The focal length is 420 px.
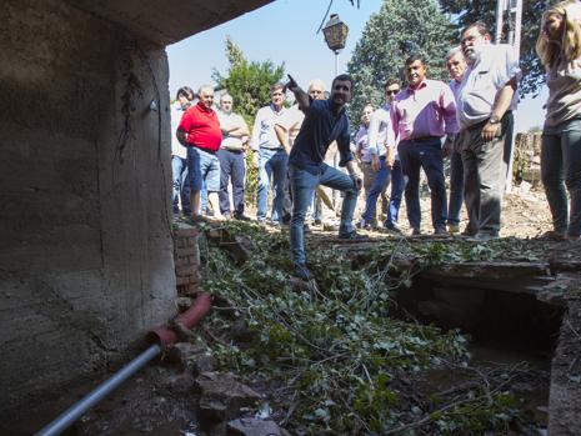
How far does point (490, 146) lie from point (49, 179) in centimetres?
399

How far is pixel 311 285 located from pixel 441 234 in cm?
222

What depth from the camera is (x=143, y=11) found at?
229 centimetres

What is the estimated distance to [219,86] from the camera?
1932 centimetres

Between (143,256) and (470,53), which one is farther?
(470,53)

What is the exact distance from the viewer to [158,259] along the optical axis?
2.79 m

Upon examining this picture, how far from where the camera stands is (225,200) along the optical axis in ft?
22.3

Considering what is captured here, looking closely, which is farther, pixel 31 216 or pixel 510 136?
pixel 510 136

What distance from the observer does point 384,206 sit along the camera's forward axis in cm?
914

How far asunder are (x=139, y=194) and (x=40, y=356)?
1.05m

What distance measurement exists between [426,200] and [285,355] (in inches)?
425

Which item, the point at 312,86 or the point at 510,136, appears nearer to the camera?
the point at 510,136

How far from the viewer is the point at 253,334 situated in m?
2.92

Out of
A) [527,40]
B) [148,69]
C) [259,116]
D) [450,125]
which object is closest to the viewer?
[148,69]

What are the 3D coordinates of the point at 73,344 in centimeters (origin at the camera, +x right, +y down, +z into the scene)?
(-117, 68, 224)

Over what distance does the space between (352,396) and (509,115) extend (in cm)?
349

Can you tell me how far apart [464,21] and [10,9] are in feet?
64.5

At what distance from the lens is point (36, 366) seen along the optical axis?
2.05 meters

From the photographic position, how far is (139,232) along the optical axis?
8.63ft

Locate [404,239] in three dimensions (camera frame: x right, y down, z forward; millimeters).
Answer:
(1288, 242, 4846)

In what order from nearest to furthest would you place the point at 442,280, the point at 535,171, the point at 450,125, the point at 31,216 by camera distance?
the point at 31,216 → the point at 442,280 → the point at 450,125 → the point at 535,171

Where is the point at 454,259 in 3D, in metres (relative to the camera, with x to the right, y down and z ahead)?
(1.50, 0.38, 3.94)

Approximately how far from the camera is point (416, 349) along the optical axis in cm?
314
